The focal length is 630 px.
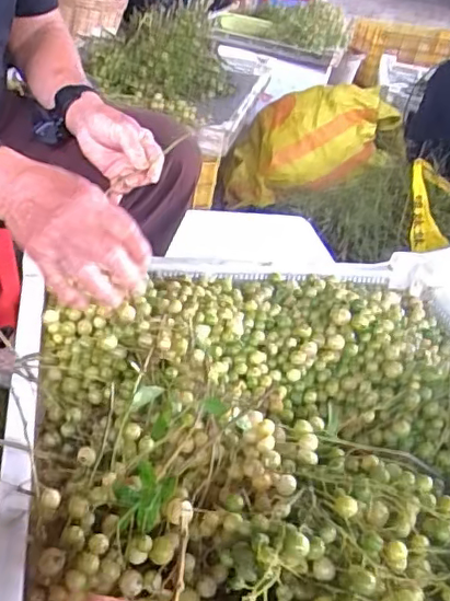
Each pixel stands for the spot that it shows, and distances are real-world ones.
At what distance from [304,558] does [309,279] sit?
1.627 ft

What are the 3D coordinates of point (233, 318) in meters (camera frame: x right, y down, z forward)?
(0.010, 0.021, 0.745)

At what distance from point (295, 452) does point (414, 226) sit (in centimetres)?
106.8

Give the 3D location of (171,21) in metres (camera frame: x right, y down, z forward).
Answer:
(-0.144, -0.750, 1.664)

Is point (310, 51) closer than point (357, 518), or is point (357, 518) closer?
point (357, 518)

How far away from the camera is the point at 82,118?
2.744 feet

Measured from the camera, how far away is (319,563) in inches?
17.25

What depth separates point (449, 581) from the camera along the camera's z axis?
1.487 feet

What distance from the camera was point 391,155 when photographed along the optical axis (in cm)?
186.8

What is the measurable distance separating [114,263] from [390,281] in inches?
20.59

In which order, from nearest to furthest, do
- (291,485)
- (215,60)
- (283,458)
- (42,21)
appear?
(291,485) < (283,458) < (42,21) < (215,60)

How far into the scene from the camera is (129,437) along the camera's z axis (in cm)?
56.5

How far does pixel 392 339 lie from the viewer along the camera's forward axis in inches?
28.94

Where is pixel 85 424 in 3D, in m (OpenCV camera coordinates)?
(-0.136, 0.120, 0.606)

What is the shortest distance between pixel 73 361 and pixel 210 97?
1081 mm

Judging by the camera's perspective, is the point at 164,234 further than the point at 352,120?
No

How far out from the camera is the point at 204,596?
1.532 feet

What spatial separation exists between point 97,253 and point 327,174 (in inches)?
51.87

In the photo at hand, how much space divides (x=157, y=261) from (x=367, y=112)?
1.143m

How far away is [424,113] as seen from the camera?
2172 millimetres

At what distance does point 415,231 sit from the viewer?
1507mm

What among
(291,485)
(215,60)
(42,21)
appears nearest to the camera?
(291,485)

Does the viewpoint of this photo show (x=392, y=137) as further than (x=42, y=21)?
Yes
